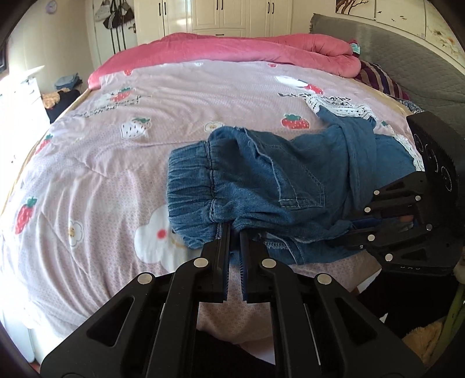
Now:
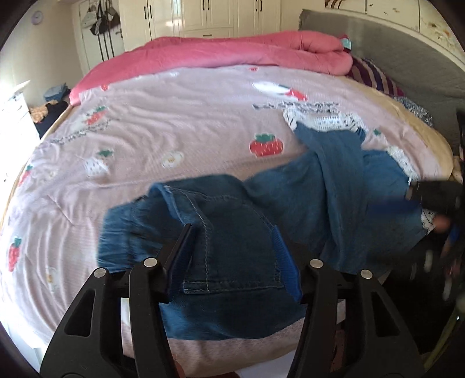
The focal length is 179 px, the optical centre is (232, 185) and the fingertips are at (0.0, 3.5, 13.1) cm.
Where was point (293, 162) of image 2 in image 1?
[325, 131]
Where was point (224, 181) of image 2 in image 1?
[274, 137]
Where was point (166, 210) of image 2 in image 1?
[237, 148]
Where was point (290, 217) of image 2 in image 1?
[329, 169]
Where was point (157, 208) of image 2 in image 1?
[229, 146]
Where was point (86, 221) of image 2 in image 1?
[125, 173]
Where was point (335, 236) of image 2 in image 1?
[354, 193]
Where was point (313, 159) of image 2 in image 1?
[339, 131]
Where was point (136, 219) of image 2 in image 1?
[210, 155]
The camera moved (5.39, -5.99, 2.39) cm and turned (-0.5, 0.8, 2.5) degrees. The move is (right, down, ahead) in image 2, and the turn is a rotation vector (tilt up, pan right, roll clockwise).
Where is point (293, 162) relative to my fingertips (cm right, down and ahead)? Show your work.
Match in image 1: (325, 131)
Lens distortion: too large to triangulate
Estimated depth ≈ 20.6 cm
Right of the camera ≈ 7.4 cm
Down from the camera ≈ -2.8 cm
Offset = (right, down, depth) - fingertips = (7.4, -2.8, 20.6) - (0.0, 3.5, 13.1) = (7.4, -6.3, 7.5) cm
Would closing now pinch that exact spot? no
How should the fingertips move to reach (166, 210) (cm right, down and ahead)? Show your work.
Match in image 1: (237, 148)
Lens distortion: small
Corrected for the turn = (237, 148) rotated by (0.5, -0.8, -2.5) degrees = (233, 146)
Shift in x = 233 - 166 = 67 px
Pixels from centre = 233 - 232 = 1 px
Depth = (focal length * move right - pixels from centre * move ahead) / shift = (179 * 5.39 - 1 * 2.39) / 67 = (964.81 - 2.39) / 67 = 962.42 / 67 = 14.4 cm
Right of the camera ≈ -5.6 cm
Down from the camera ≈ 2.1 cm
Offset = (right, down, depth) - fingertips = (-5.6, 2.1, 14.4) - (0.0, 3.5, 13.1) = (-5.6, -1.4, 1.3) cm
Would closing now pinch that exact spot? no
